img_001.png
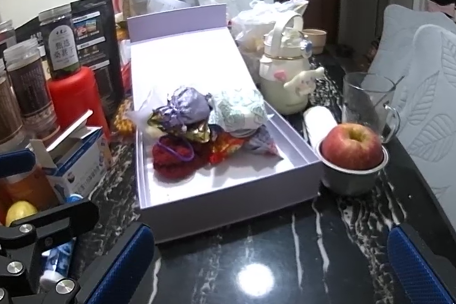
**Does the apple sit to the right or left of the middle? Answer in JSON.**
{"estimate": "right"}

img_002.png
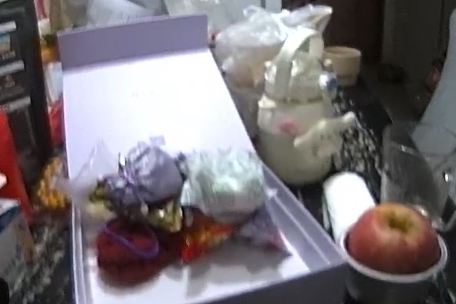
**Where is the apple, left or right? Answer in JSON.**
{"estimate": "right"}

